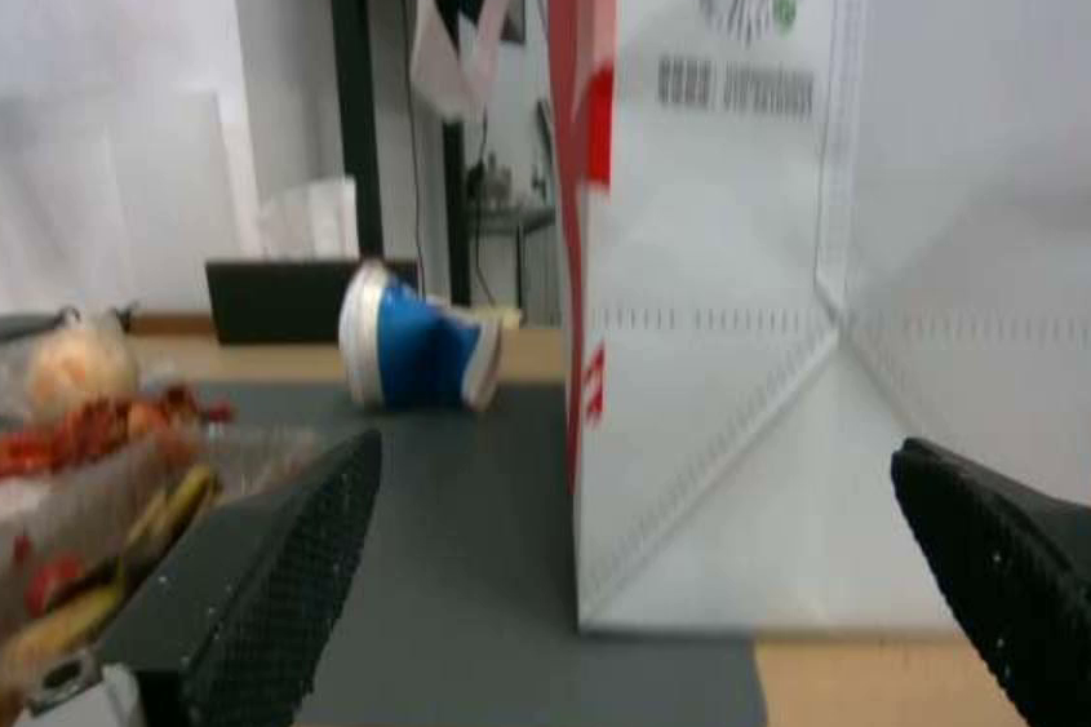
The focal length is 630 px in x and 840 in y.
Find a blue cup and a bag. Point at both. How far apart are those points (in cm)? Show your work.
Blue cup: at (413, 340), depth ~ 48.7 cm
Bag: at (762, 279), depth ~ 21.6 cm
Gap in the image plane ~ 19.2 cm
Depth gap = 48.7 - 21.6 = 27.1 cm
Distance = sqrt(gap in the image plane**2 + depth gap**2) = sqrt(19.2**2 + 27.1**2) = 33.2 cm
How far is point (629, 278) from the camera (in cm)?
21.6
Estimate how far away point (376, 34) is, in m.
1.043
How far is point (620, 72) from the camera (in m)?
0.204
